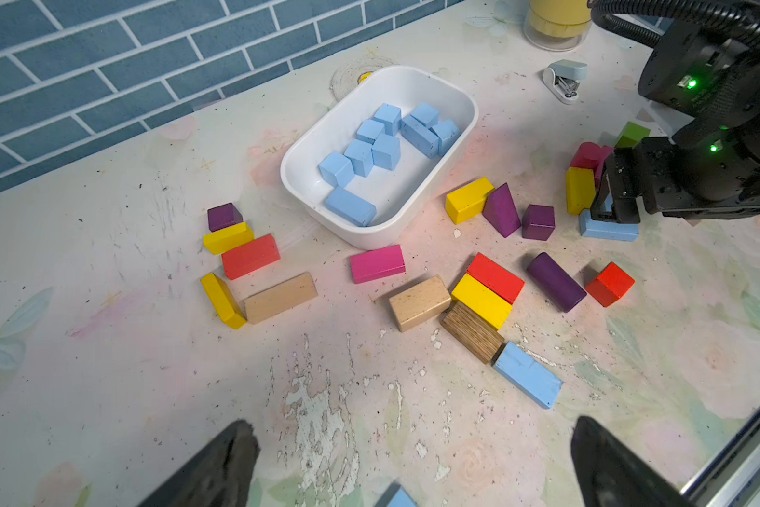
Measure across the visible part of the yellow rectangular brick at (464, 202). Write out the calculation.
Actual size ≈ 6.4 cm
Opposite edges: (447, 212), (494, 188)
Apparent size = √((494 − 447)² + (212 − 188)²) = 53 px
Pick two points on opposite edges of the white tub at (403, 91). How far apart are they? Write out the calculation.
Actual size ≈ 23.3 cm
Opposite edges: (321, 224), (433, 75)
Apparent size = √((433 − 321)² + (224 − 75)²) = 186 px
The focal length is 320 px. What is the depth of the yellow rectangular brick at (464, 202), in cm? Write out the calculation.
Depth = focal length × actual size / apparent size = 320 × 6.4 / 53 = 38.6 cm
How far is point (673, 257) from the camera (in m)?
0.381
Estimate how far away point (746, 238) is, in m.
0.392
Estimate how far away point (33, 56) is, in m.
0.381
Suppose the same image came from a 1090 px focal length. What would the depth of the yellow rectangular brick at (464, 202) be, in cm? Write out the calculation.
Depth = focal length × actual size / apparent size = 1090 × 6.4 / 53 = 131.6 cm
